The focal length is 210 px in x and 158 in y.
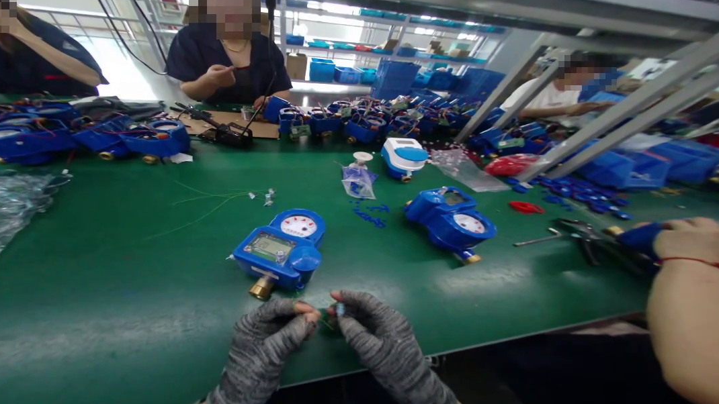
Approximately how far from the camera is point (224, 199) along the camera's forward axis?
1.444 feet

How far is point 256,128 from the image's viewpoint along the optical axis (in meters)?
0.71

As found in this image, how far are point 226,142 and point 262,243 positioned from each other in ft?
1.85

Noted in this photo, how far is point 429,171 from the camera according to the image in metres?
0.74

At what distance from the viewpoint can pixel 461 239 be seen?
1.412 ft

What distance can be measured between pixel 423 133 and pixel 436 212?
27.86 inches

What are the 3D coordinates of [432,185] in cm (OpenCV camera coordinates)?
(20.7, -6.5, 66.9)

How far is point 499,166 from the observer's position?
790 mm

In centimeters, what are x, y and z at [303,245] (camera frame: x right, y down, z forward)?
(-7.8, 7.9, 28.1)

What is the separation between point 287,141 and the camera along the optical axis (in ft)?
2.37

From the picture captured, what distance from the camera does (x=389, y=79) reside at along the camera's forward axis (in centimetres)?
399.7

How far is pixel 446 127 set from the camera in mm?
1010

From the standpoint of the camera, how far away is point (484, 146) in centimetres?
96.2

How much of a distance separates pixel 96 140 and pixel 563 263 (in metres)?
1.19

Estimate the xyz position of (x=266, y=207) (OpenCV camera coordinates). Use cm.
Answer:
(-21.4, 1.9, 45.0)

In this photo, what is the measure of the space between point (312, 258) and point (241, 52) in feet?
3.88
